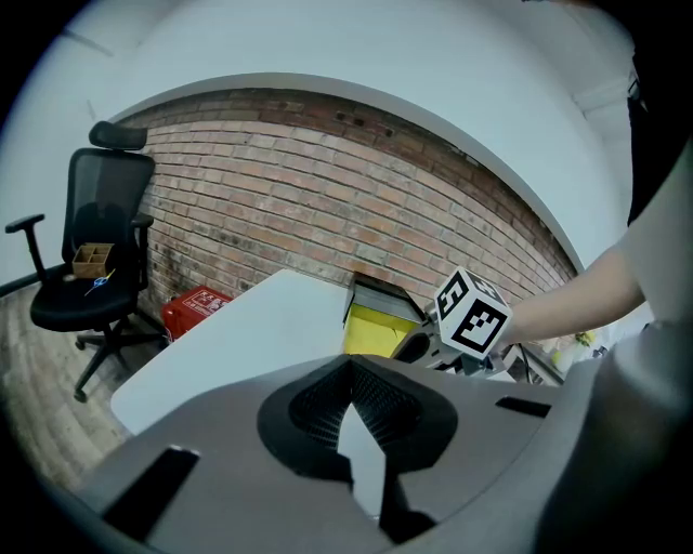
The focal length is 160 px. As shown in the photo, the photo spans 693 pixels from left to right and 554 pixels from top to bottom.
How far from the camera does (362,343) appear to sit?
32.5 centimetres

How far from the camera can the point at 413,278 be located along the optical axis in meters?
0.638

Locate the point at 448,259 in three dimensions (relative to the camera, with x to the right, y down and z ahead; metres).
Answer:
(0.419, -0.073, 0.621)

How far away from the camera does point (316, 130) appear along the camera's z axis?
487 mm

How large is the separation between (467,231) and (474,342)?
24.99 inches

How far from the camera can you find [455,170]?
20.74 inches

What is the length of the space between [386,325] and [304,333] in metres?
0.215

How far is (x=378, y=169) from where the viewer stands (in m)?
0.532

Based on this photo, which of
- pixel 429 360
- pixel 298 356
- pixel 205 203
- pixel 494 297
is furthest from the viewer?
pixel 205 203

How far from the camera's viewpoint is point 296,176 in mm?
533

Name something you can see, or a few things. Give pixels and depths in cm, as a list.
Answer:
- box (379, 330): 39.5 cm

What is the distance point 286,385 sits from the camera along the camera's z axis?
0.205 feet

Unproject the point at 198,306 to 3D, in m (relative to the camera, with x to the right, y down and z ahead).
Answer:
(-0.584, 0.118, 0.502)

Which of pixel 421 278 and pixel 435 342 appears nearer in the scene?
pixel 435 342

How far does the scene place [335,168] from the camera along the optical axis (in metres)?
0.529

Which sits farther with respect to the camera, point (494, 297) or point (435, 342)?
point (435, 342)

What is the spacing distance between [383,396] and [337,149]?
2.258 feet

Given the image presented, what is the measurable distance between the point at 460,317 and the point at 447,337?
2.5 centimetres
